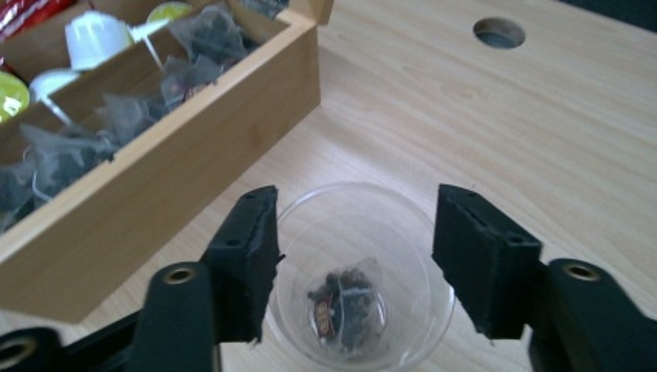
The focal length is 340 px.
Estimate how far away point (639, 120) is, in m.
0.272
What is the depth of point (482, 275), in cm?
7.5
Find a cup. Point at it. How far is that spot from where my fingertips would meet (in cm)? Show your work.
Where the fingertips would meet: pixel (354, 205), depth ≈ 11.2 cm
Cup: pixel (99, 37), depth ≈ 22.6 cm
Ahead = object depth − fingertip depth = 22.6 − 11.2 = 11.4 cm
Right of the fingertips ≈ -16.3 cm
Down from the fingertips ≈ -10.7 cm
Total distance = √(ahead² + right² + down²) = √(11.4² + (-16.3)² + (-10.7)²) = 22.6 cm
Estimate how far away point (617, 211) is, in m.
0.230
